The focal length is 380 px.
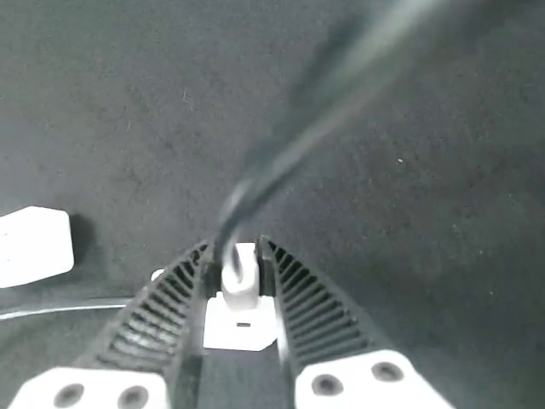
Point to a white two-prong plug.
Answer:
(241, 295)

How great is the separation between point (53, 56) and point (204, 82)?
0.10m

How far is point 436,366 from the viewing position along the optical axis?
143 millimetres

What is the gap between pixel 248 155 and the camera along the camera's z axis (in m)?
0.17

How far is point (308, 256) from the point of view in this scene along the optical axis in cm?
15.9

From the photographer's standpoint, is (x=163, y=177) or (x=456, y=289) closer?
(x=456, y=289)

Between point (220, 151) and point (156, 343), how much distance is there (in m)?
0.11

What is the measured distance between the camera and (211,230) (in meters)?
0.17

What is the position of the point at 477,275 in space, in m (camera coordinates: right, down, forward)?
(0.072, 0.026, 0.142)

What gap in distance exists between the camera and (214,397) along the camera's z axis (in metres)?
0.16

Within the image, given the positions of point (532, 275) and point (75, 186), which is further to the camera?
point (75, 186)

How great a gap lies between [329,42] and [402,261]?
101 millimetres

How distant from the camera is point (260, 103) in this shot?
176 mm

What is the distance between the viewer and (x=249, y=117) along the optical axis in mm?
177

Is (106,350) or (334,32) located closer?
(106,350)

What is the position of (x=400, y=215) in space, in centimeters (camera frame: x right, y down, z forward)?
(4.7, 0.4, 15.1)

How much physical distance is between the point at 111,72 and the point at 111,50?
0.01 meters

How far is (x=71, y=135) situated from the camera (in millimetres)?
201
